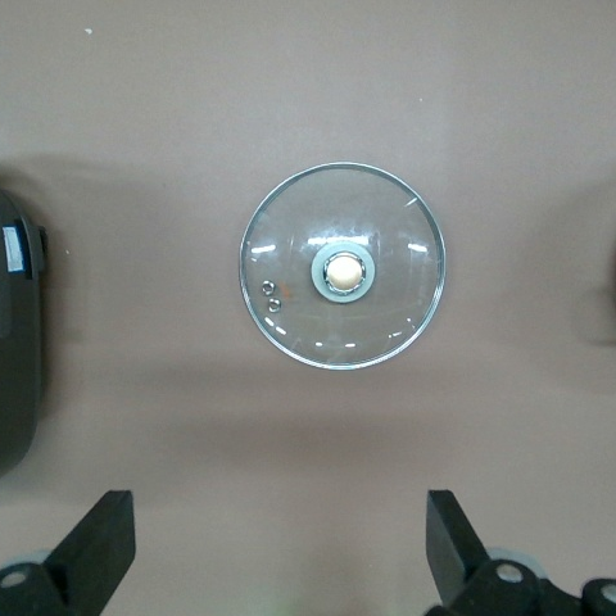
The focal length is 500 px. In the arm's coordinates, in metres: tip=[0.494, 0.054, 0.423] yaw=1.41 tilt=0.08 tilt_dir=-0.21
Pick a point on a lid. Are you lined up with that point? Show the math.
Lid: pixel (344, 253)
Going straight down, the gripper lands at: (306, 304)
Error right in the picture: about 0.044 m
Error up in the picture: about 0.061 m
Picture right, in the arm's axes = (cos(yaw), sin(yaw)) = (cos(1.41), sin(1.41)) = (0.160, 0.987)
Picture up, in the arm's axes = (-sin(yaw), cos(yaw)) = (-0.987, 0.160)
Move = error right * picture right + error up * picture up = 0.044 * (0.160, 0.987) + 0.061 * (-0.987, 0.160) = (-0.053, 0.053) m
Target = tip + move = (0.494, 0.054) + (-0.053, 0.053) = (0.441, 0.107) m
Distance to move = sqrt((-0.053)^2 + 0.053^2) = 0.075 m
Lined up (within 0.02 m)? 0.075 >= 0.02, so no
